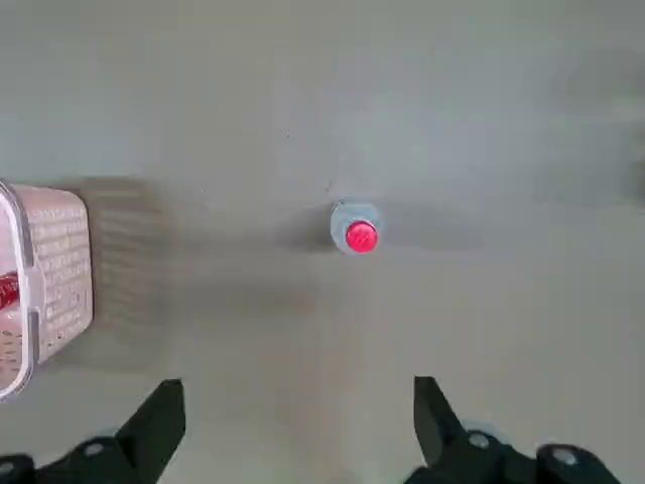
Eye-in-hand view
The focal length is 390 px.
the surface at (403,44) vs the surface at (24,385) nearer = surface at (24,385)
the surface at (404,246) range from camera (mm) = 613
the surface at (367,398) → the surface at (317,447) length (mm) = 124
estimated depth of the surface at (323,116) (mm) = 590
